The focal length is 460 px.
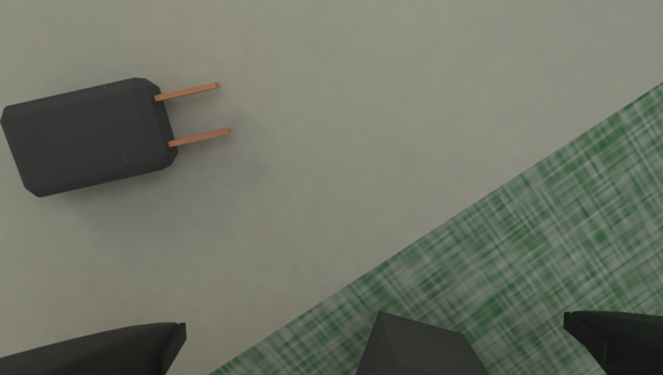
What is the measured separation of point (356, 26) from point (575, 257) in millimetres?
104

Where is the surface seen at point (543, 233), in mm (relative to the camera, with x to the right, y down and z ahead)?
(70, 15, 152)

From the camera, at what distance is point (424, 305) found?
0.15m

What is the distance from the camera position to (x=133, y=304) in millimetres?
147

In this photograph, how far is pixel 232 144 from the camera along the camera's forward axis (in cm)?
13.9

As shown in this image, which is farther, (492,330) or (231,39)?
(492,330)

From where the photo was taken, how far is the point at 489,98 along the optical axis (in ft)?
0.46

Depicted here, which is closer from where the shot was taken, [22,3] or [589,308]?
[22,3]

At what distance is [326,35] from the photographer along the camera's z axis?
0.440ft

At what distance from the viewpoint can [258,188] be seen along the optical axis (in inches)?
5.60

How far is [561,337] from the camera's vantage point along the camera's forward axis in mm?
160

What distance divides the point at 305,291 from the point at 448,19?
95 mm

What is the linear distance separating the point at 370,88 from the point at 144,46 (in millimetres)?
67

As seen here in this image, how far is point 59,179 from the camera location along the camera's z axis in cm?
12.1

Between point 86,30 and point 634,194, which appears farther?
point 634,194

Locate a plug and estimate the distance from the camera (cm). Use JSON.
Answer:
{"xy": [94, 135], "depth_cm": 12.0}

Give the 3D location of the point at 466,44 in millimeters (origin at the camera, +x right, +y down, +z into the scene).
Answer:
(40, -43, 137)

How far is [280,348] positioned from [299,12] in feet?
0.35
